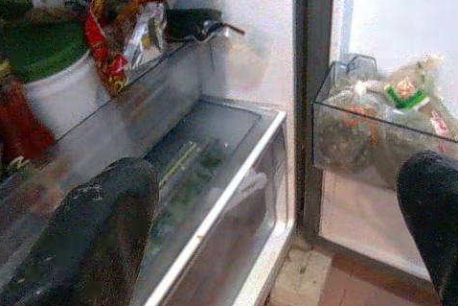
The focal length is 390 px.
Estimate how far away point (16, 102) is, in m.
0.339
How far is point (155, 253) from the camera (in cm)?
42.1
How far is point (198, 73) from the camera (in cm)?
57.3
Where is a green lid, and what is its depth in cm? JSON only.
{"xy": [38, 50], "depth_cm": 36.0}
